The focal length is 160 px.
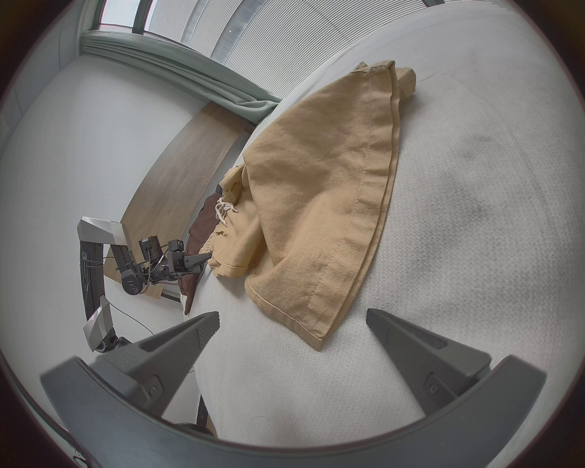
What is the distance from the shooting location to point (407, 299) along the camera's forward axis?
61 millimetres

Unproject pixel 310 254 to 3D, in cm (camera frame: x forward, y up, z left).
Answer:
(11.5, -1.4, -1.4)

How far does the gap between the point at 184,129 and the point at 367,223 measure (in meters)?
1.35

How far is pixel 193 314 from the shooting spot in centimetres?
36.3

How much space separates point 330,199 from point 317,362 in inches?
4.71

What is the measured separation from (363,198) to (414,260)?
56 millimetres

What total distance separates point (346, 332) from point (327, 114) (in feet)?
0.58

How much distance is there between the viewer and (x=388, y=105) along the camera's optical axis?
9.1 centimetres

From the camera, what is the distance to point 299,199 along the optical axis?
0.15 metres

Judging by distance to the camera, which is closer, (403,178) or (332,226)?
(403,178)

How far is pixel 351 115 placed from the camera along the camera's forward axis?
0.12 metres

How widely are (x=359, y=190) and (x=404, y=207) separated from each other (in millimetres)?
39

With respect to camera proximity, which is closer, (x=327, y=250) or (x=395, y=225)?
(x=395, y=225)

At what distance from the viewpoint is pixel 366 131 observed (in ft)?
0.36

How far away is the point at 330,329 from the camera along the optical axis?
0.280 feet

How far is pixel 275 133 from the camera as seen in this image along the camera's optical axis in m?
0.14

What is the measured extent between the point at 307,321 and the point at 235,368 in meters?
0.12

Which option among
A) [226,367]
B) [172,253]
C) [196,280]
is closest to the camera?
[226,367]

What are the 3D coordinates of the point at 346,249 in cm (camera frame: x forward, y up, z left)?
(9.9, -0.9, -3.6)

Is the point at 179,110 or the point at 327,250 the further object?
the point at 179,110

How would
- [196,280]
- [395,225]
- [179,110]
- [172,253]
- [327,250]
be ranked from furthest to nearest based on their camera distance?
1. [179,110]
2. [196,280]
3. [172,253]
4. [327,250]
5. [395,225]

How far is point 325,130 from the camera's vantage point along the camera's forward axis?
5.21 inches

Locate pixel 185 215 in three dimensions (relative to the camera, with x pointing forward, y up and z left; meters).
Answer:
(0.853, 0.121, 0.649)
